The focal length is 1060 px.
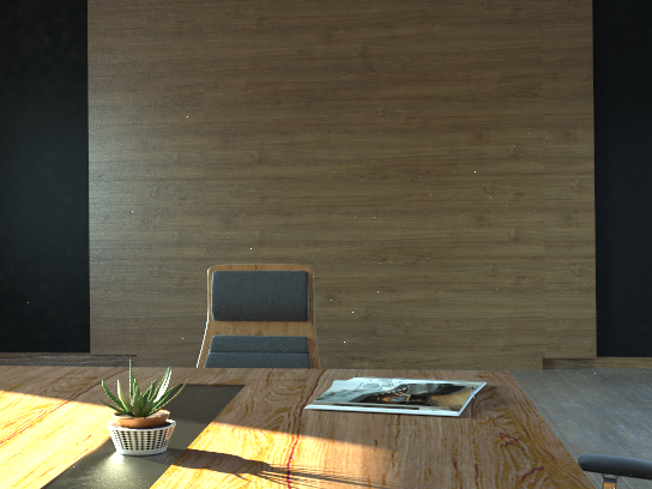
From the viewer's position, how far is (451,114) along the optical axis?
30.4 feet

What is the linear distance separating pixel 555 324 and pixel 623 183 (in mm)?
1336

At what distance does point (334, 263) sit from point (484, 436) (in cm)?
696

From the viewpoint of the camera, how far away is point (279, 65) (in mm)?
9342

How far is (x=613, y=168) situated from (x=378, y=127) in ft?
6.66

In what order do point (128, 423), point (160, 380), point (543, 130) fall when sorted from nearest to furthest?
point (128, 423) → point (160, 380) → point (543, 130)

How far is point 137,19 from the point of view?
30.9 ft

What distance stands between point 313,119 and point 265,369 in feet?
19.9

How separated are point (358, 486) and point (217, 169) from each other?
760 cm

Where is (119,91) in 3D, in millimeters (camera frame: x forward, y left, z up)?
(9439, 1863, 1378)

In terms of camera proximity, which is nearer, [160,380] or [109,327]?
[160,380]

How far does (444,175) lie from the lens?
927 cm

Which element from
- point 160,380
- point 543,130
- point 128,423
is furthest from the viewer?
point 543,130

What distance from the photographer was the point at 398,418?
2.60m

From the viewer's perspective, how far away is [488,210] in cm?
925

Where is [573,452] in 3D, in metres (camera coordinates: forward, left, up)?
(5.97, -1.35, -1.14)

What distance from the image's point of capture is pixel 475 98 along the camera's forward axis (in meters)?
9.23

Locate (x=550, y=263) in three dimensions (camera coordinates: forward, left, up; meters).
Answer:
(9.23, -1.91, -0.16)

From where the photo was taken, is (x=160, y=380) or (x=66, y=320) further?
(x=66, y=320)

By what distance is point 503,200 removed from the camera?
364 inches

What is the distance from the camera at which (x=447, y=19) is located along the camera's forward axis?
30.3ft

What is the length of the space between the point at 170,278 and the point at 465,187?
2717 millimetres

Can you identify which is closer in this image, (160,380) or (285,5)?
(160,380)
